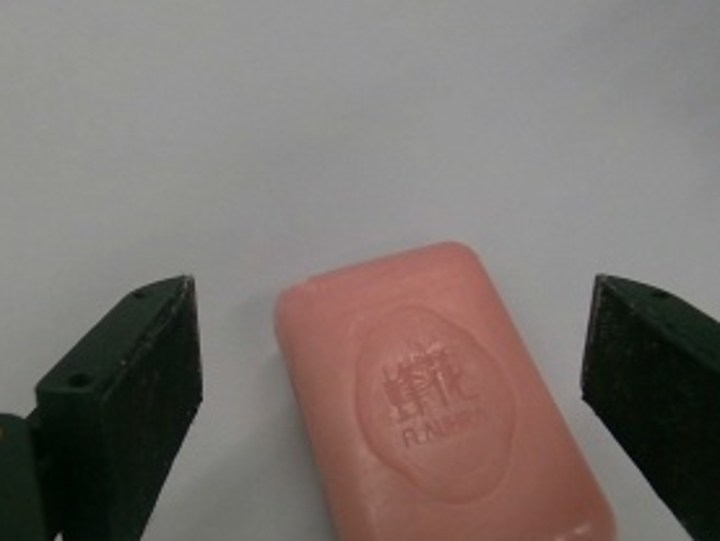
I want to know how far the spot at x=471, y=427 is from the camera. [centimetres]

11.8

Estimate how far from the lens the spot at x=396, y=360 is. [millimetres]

125

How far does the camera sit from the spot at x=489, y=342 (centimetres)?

12.9

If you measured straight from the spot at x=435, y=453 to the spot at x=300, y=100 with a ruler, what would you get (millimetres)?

138

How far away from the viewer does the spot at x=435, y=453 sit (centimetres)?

11.5

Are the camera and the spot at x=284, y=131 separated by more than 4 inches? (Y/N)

Y

